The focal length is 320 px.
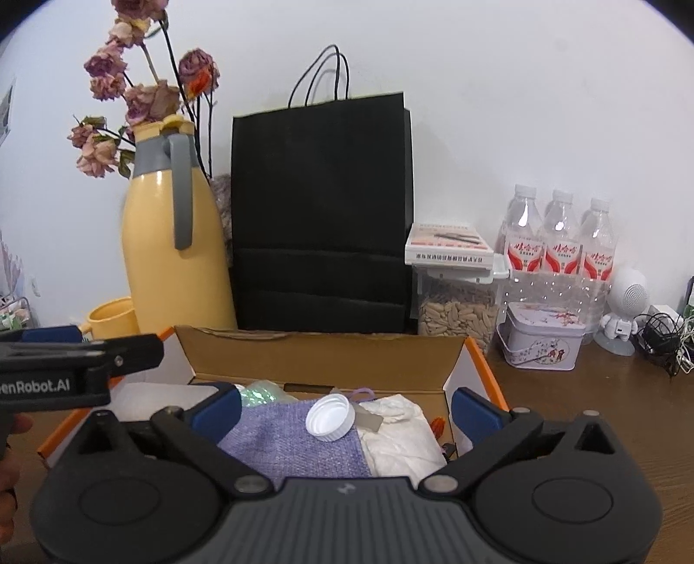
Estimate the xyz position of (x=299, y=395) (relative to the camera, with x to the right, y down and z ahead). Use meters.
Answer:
(-0.052, 0.087, 0.334)

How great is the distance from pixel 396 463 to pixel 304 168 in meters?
0.358

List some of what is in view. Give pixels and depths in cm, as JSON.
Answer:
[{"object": "purple cloth", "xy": [295, 438], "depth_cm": 18.2}, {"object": "small tin", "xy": [542, 343], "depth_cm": 34.8}, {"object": "white bottle cap", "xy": [328, 419], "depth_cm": 17.9}, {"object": "seed jar", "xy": [456, 308], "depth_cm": 37.3}, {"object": "box", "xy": [321, 352], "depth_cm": 31.6}]

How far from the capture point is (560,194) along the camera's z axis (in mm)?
369

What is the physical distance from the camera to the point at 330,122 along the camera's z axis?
0.352m

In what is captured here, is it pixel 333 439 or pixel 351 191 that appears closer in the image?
pixel 333 439

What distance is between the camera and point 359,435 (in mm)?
178

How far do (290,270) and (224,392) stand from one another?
0.339m

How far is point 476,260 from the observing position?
32.1 centimetres

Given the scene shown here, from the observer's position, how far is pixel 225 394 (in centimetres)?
11.3

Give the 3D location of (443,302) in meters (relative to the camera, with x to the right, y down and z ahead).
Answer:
(0.117, -0.013, 0.382)

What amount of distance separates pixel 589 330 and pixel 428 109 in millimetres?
423

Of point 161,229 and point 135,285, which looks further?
point 135,285

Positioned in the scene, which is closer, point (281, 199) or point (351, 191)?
point (351, 191)

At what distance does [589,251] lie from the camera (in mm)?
365

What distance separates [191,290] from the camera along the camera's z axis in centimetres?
34.4

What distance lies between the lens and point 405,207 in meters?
0.354

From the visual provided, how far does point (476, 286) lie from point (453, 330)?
0.204 feet
